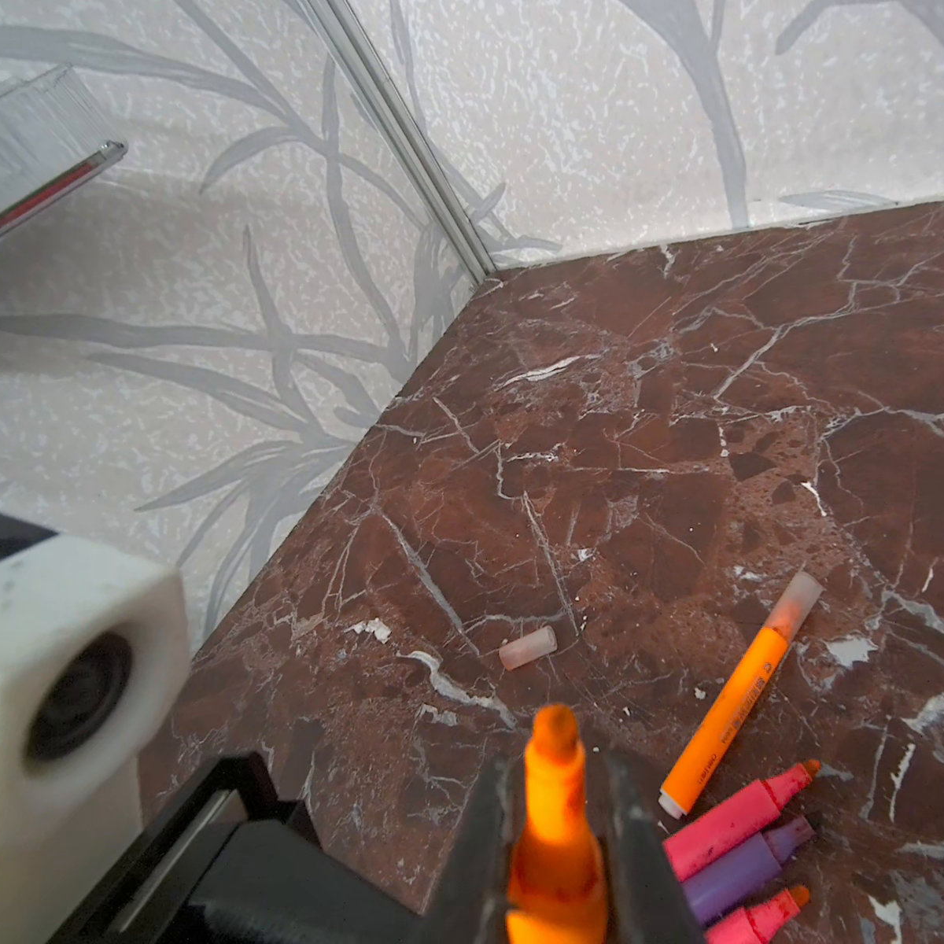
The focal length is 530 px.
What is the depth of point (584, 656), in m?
0.33
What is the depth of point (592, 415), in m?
0.47
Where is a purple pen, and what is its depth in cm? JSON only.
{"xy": [735, 876], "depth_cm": 22.6}
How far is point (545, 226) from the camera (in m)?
0.70
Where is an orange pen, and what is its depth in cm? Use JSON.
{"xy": [692, 772], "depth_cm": 25.6}
